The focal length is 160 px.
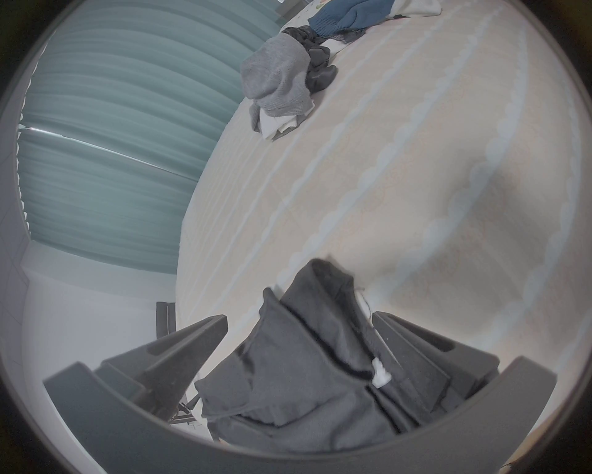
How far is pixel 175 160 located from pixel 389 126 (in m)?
1.61

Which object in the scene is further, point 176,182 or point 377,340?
point 176,182

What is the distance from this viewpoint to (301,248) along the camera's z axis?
175mm

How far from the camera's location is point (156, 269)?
6.231 ft

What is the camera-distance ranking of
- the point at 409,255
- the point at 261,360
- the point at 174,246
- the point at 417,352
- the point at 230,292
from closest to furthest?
the point at 417,352 < the point at 409,255 < the point at 261,360 < the point at 230,292 < the point at 174,246

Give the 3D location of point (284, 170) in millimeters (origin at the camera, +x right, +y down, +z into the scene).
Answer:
(-17, -101, 230)

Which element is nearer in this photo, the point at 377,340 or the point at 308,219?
the point at 377,340

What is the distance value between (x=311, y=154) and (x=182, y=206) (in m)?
1.77

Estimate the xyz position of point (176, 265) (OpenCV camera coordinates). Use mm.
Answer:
(-1779, 420, 2030)

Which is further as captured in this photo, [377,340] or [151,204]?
[151,204]

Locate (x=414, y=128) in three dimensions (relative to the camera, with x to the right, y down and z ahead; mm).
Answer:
(107, -98, 106)

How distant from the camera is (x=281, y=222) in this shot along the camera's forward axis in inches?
8.26

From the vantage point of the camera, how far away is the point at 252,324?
0.21 m

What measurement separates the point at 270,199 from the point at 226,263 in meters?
0.17

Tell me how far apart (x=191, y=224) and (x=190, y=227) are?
0.80 inches

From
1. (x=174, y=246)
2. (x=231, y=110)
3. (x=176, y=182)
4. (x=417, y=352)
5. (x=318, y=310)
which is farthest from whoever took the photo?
(x=174, y=246)

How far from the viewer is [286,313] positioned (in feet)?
0.49

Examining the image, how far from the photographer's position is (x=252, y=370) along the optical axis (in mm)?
175

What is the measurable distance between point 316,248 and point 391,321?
10.1 cm

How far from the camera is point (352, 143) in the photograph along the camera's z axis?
0.15 m

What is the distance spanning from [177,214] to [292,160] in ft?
5.92

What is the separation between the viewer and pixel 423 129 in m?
0.10

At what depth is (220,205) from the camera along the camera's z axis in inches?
17.14
